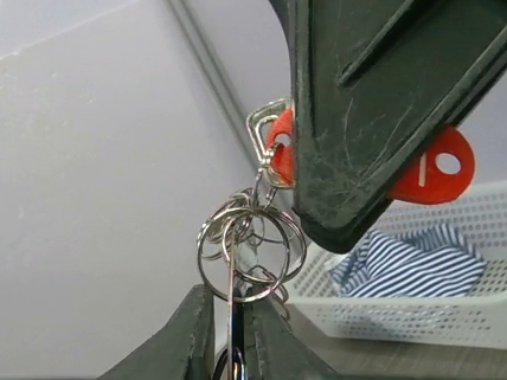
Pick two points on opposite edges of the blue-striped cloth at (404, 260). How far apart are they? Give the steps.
Actual size ≈ 21.0 cm
Endpoints: (339, 262), (483, 259)
Size in the image = √((483 − 339)² + (262 − 259)²) = 144 px
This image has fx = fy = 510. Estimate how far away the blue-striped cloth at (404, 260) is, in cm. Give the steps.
Distance = focal length × actual size / size in the image = 510 × 21.0 / 144 = 74.4 cm
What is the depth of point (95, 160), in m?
0.807
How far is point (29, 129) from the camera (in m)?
0.745
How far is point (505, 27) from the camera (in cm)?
11.3
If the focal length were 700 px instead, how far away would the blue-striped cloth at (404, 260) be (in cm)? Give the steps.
Distance = focal length × actual size / size in the image = 700 × 21.0 / 144 = 102.1 cm
